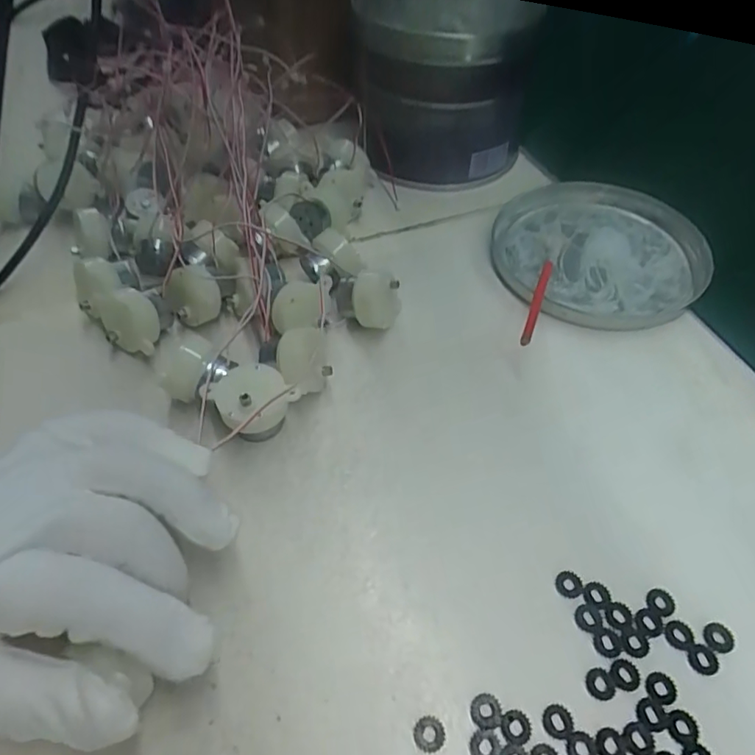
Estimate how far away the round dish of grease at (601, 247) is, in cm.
35.9
